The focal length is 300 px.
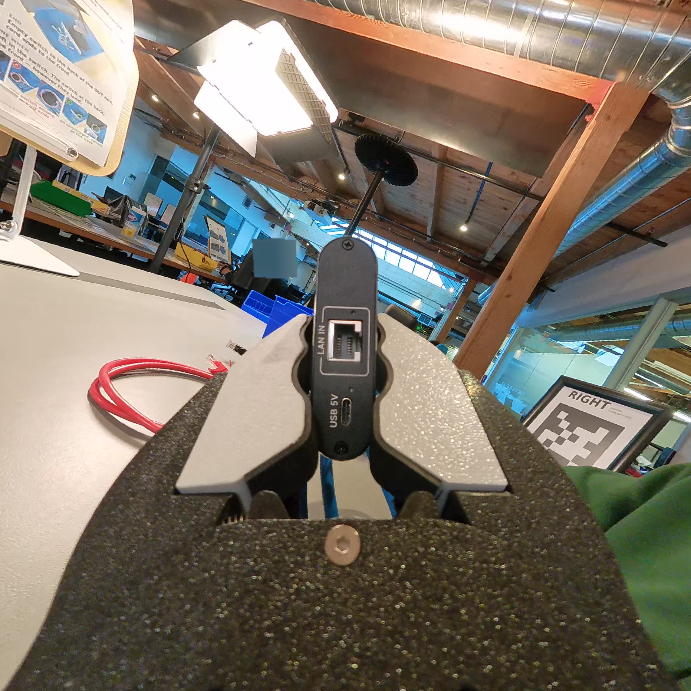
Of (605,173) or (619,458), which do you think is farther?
(605,173)

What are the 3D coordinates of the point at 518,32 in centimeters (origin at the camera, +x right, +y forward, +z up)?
(85.6, 146.7, 155.3)

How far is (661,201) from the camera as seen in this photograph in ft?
9.712

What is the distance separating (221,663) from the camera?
0.039 m

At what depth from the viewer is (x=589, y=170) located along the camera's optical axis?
1676 mm

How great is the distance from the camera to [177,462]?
6.7 cm

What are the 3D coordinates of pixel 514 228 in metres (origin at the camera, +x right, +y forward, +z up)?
(2.376, 4.205, 1.651)

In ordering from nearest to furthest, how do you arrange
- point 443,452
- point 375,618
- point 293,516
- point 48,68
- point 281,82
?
point 375,618
point 443,452
point 293,516
point 48,68
point 281,82

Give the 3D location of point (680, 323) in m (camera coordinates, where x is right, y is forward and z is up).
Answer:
(3.602, 3.224, 0.237)

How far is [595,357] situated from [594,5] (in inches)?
118.85

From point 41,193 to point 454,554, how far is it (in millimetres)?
2522

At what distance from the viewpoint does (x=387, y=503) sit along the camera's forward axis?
0.287 meters

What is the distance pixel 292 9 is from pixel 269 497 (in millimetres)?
3412

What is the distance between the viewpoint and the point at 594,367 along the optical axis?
318.6 centimetres

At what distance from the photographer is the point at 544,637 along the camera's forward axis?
41mm

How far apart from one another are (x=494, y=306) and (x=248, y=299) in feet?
4.799

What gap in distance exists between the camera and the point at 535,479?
0.064 metres

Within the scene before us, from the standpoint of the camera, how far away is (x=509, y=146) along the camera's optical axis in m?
1.986

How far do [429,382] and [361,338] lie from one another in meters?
0.027

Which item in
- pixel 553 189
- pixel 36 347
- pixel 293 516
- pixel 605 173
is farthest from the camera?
pixel 605 173

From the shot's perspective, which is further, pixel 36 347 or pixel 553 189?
pixel 553 189

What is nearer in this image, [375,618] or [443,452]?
[375,618]

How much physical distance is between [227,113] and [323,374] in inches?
35.79
